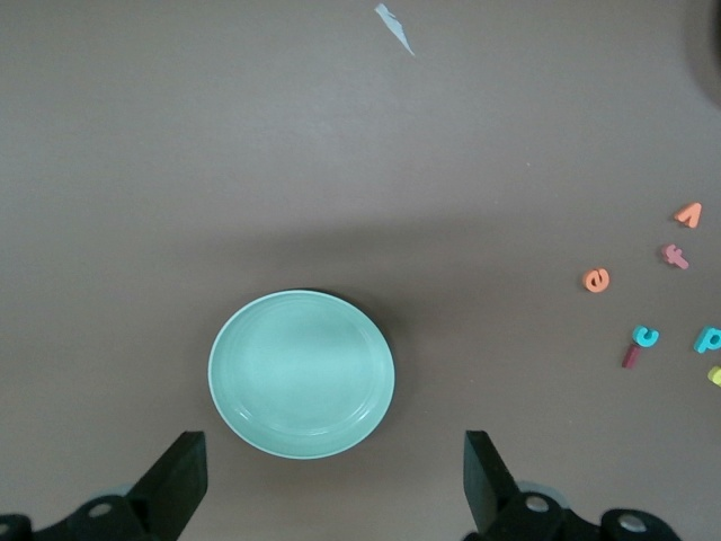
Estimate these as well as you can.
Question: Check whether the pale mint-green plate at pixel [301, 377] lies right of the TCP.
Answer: Nope

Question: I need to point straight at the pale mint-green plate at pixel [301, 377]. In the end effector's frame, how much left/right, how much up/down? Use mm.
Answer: Left by 60 mm, down by 79 mm

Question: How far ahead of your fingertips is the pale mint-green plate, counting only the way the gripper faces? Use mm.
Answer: 318 mm

